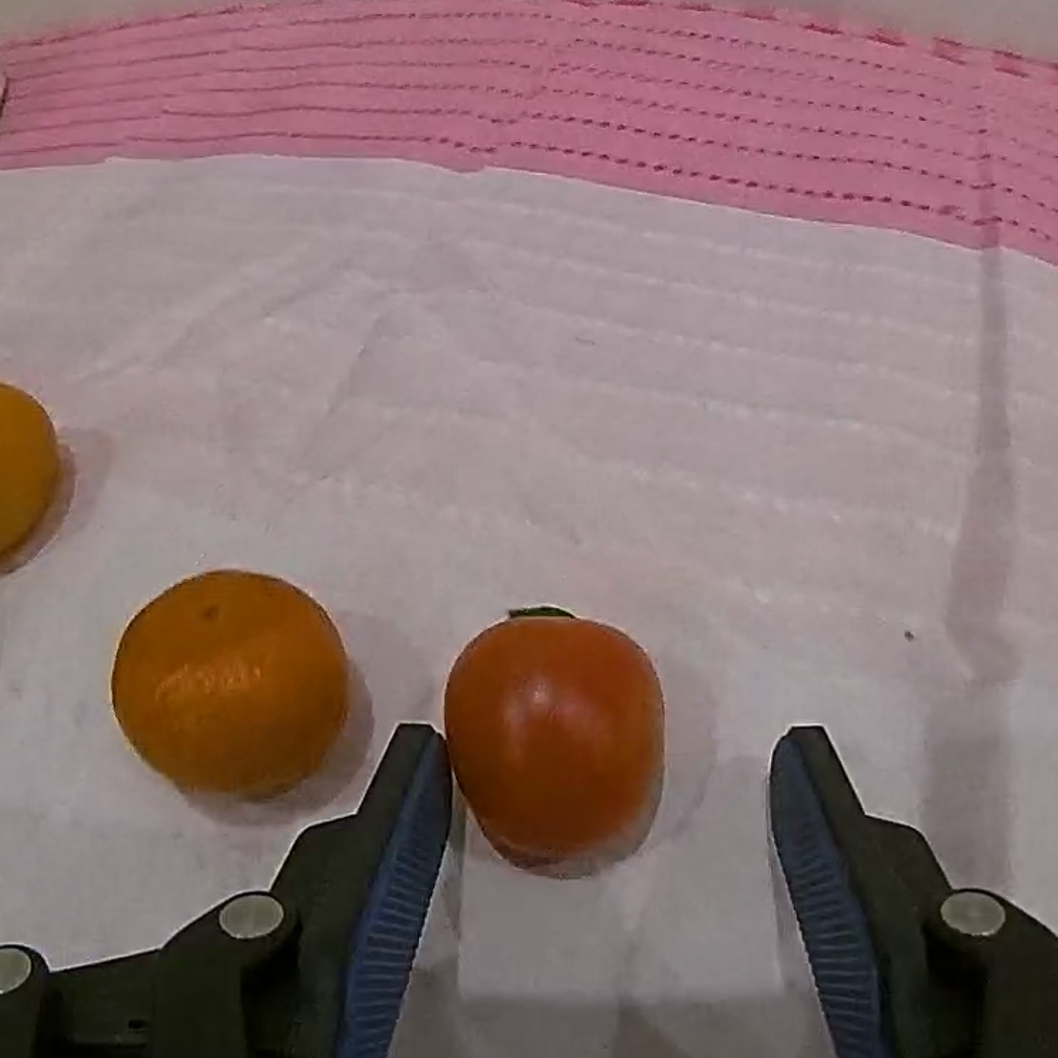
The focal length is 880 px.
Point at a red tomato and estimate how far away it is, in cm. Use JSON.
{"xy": [547, 702], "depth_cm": 11.0}
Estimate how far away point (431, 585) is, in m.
0.15
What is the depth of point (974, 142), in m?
0.24
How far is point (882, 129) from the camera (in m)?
0.25
